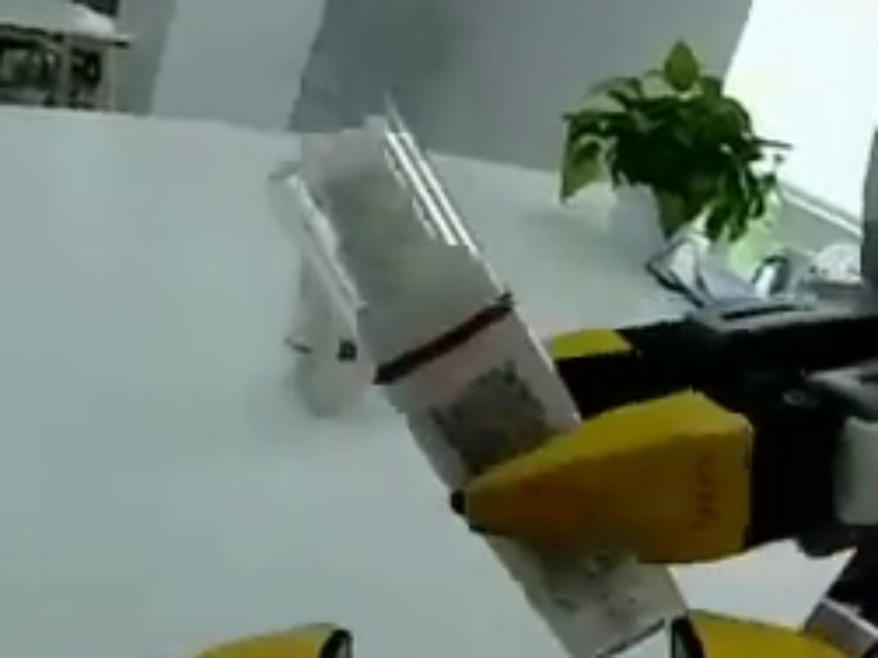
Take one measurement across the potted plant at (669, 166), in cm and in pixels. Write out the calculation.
Actual size ~ 38.2 cm
Opposite edges: (594, 87), (739, 239)
Apparent size = sqrt((739 - 594)**2 + (239 - 87)**2) = 210 px
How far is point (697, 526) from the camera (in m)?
0.110
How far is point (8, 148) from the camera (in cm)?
73.0
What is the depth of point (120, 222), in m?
0.650
